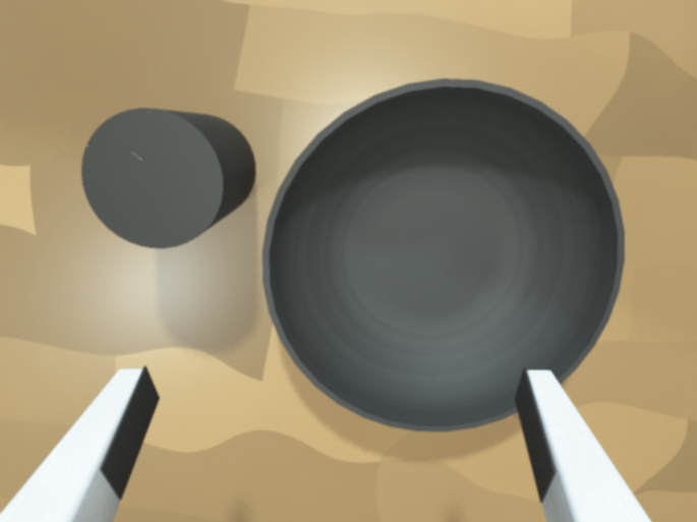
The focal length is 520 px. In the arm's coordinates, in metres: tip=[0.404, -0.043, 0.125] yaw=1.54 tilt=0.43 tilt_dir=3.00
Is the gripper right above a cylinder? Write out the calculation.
Cylinder: pixel (166, 174)
Spot straight below the gripper: (340, 269)
Error right in the picture ~ -0.059 m
Error up in the picture ~ 0.052 m
Picture right, in the arm's axes = (cos(yaw), sin(yaw)) = (cos(1.54), sin(1.54)) = (0.031, 1.000)
Picture up, in the arm's axes = (-sin(yaw), cos(yaw)) = (-1.000, 0.031)
Move = error right * picture right + error up * picture up = -0.059 * (0.031, 1.000) + 0.052 * (-1.000, 0.031) = (-0.054, -0.057) m
Goal = tip + move = (0.404, -0.043) + (-0.054, -0.057) = (0.350, -0.100) m
Length of the move = sqrt((-0.054)**2 + (-0.057)**2) = 0.079 m
Lined up (within 0.02 m)? 0.079 >= 0.02, so no
